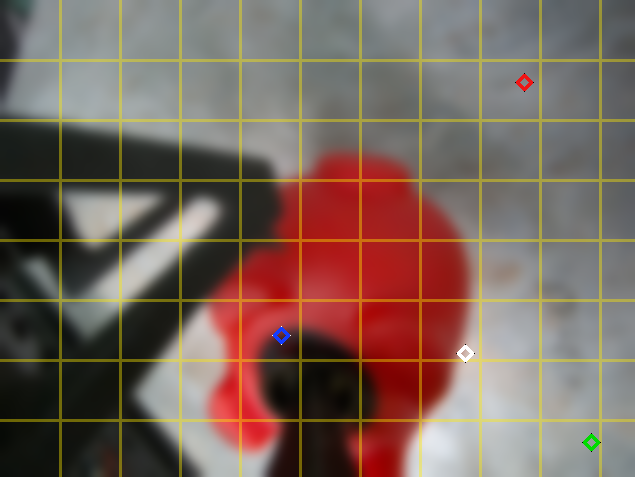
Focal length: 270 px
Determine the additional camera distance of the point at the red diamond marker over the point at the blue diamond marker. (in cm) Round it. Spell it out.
six centimetres
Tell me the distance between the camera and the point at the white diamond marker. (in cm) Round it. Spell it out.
seventeen centimetres
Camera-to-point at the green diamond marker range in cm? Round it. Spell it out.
sixteen centimetres
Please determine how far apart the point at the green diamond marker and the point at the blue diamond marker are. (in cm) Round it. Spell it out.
twenty centimetres
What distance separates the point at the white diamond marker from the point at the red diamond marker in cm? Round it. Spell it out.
fifteen centimetres
